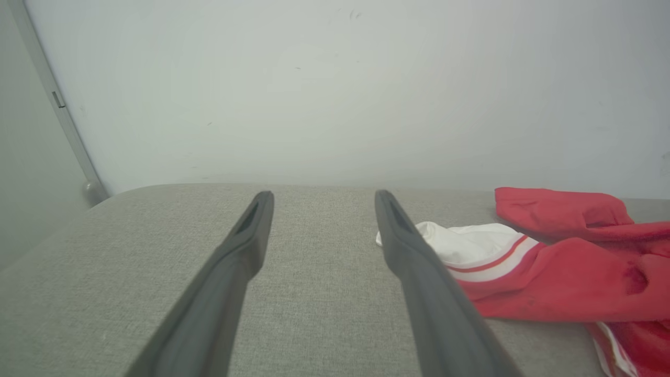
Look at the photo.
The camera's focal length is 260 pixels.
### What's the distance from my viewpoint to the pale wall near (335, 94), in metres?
0.528 metres or so.

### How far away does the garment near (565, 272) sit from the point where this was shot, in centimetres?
I'd estimate 19.7 centimetres.

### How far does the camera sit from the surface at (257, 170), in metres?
That's 0.619 metres.

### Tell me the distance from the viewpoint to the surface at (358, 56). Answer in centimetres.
Estimated at 49.4 centimetres.

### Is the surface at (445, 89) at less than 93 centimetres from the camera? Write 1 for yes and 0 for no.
1

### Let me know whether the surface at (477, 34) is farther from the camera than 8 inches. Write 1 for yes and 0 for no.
1

